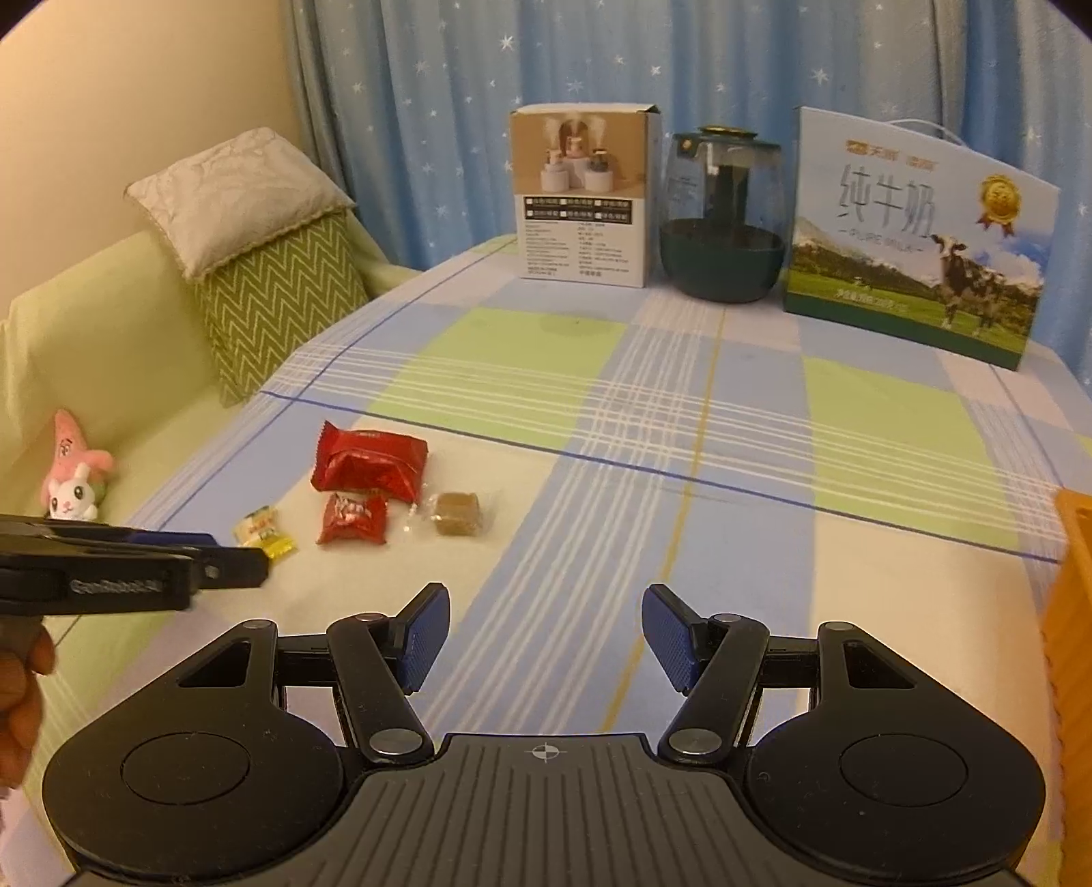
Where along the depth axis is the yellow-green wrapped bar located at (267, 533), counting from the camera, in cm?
25.0 cm
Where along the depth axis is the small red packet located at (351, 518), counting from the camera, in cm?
24.8 cm
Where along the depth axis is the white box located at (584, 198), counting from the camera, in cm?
44.4 cm
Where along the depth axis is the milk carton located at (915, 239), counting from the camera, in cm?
33.3 cm
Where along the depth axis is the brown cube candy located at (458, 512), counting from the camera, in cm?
25.4 cm
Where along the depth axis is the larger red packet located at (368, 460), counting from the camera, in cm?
26.2 cm
